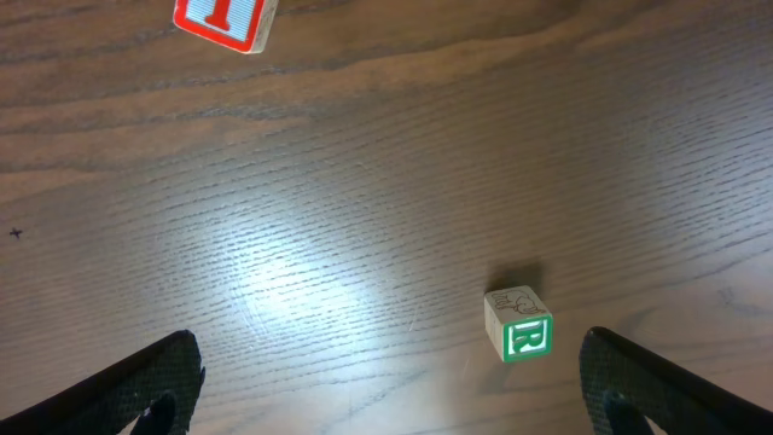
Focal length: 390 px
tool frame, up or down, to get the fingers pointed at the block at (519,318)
down
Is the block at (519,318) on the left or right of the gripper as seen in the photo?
right
